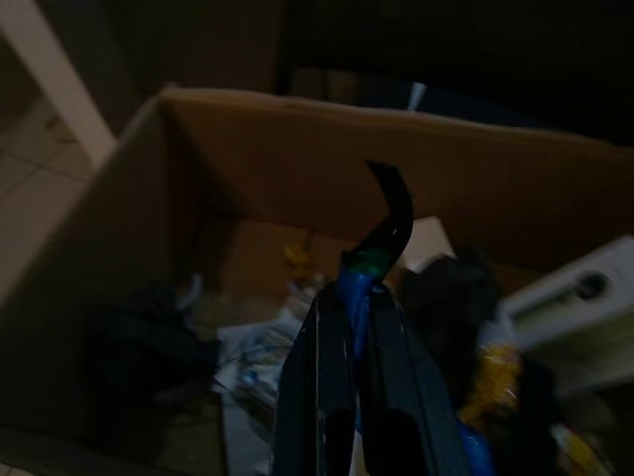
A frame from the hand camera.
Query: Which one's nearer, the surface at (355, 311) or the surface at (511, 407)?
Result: Measured from the camera, the closer of the surface at (355, 311) and the surface at (511, 407) is the surface at (355, 311).
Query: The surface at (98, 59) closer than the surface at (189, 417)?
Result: No.
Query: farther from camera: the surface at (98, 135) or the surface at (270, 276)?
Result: Given the surface at (98, 135) and the surface at (270, 276), the farther one from the lens is the surface at (98, 135).
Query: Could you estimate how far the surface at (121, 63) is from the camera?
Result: In camera coordinates, the surface at (121, 63) has a depth of 0.885 m.
